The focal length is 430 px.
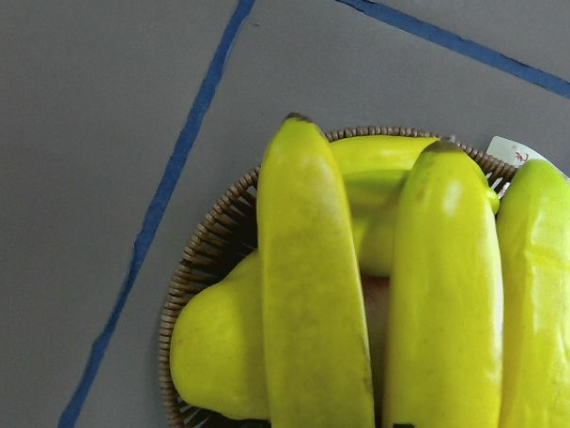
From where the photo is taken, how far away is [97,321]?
10.50 inches

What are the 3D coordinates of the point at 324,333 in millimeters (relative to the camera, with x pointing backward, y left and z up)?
(-149, -14, -41)

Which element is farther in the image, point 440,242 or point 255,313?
point 255,313

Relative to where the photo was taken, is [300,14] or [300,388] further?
[300,14]

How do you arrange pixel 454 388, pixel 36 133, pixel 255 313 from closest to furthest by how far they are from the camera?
1. pixel 454 388
2. pixel 255 313
3. pixel 36 133

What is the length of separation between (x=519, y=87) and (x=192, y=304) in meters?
0.237

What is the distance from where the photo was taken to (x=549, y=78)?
0.273 m

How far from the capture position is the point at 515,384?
162mm

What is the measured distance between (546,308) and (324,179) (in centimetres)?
9.9

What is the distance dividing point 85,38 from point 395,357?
25.6 centimetres

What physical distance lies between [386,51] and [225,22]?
0.335ft

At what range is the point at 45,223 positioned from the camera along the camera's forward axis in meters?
0.267

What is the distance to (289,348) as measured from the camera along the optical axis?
153 millimetres

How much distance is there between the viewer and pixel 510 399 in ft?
0.529

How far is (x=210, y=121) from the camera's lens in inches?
10.61

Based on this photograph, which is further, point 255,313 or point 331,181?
point 255,313

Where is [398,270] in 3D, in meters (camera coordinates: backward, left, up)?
(-0.163, -0.043, -0.021)

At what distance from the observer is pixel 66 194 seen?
0.268 meters

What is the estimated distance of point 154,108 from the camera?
26.9 cm

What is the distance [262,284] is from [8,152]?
0.670 ft

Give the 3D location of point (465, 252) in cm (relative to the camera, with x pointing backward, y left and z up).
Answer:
(-15.2, -6.3, -1.4)

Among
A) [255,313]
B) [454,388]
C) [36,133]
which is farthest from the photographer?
[36,133]

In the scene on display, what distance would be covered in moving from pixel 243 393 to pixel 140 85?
0.629 feet
